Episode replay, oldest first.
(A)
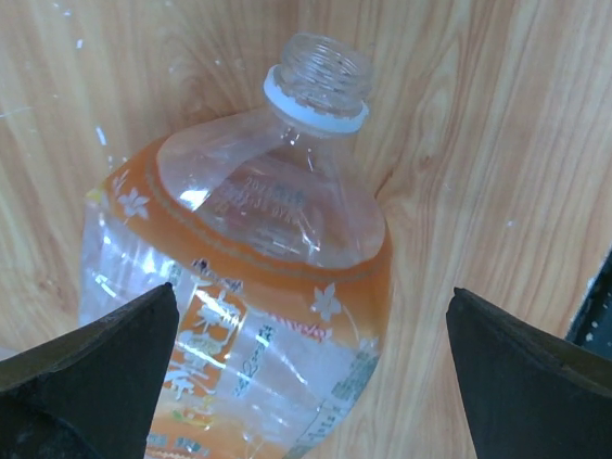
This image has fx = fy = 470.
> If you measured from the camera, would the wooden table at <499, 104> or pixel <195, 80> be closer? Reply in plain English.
In the depth comparison of the wooden table at <499, 104> and pixel <195, 80>, the closer one is the wooden table at <499, 104>.
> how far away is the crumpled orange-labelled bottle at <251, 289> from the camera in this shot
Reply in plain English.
The distance between the camera and the crumpled orange-labelled bottle at <251, 289> comes out to 14.5 cm.
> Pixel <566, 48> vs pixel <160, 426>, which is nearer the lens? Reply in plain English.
Of pixel <566, 48> and pixel <160, 426>, the shallower in depth is pixel <566, 48>.
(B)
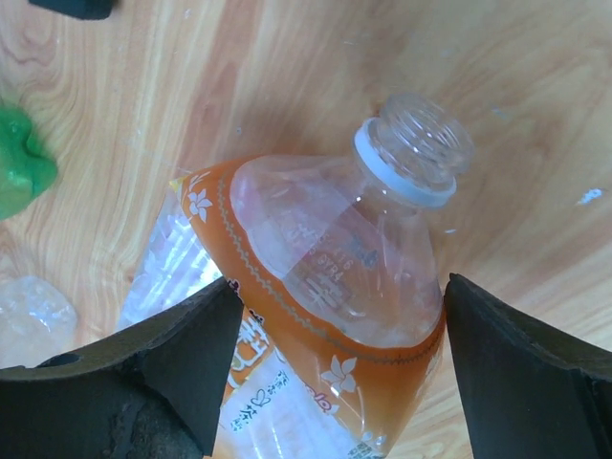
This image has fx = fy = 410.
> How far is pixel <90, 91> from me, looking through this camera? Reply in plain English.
The camera sees pixel <90, 91> at a depth of 20.0 cm.
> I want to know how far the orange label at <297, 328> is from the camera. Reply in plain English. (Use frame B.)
The orange label at <297, 328> is at a depth of 11.5 cm.
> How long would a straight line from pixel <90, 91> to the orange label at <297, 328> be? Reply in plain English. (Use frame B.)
The vector from pixel <90, 91> to the orange label at <297, 328> has a length of 15.7 cm.
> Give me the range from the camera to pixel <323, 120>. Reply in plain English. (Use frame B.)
From the lens, pixel <323, 120> is about 15.0 cm away.
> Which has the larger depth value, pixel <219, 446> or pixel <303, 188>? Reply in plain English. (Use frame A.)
Checking pixel <219, 446> against pixel <303, 188>, the farther from the camera turns out to be pixel <219, 446>.
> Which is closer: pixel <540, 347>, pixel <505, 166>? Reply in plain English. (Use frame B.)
In the depth comparison of pixel <540, 347> and pixel <505, 166>, the closer one is pixel <540, 347>.
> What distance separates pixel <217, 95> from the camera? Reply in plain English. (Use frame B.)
The camera is separated from pixel <217, 95> by 16.7 cm.
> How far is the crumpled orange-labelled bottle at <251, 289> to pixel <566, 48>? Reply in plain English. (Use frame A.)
The direct distance between the crumpled orange-labelled bottle at <251, 289> and pixel <566, 48> works out to 12.0 cm.
